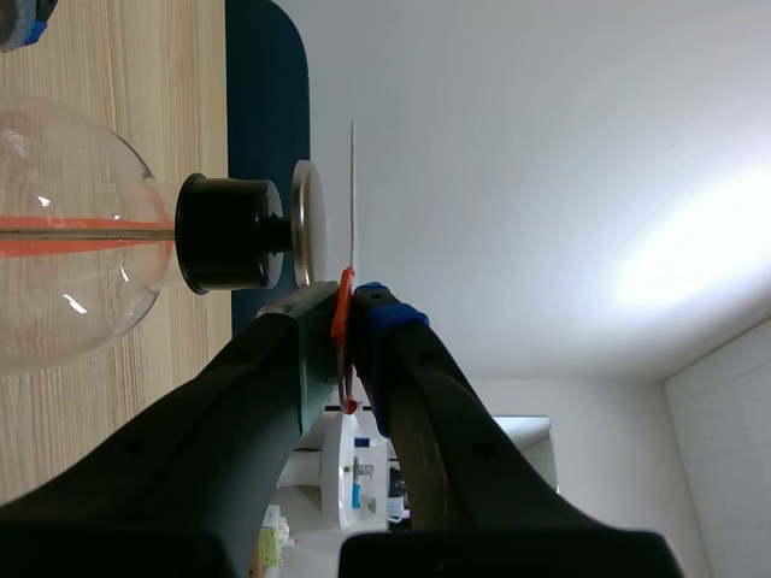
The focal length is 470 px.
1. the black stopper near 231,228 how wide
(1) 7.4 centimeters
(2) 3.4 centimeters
2
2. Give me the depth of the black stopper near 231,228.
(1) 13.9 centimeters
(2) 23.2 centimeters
1
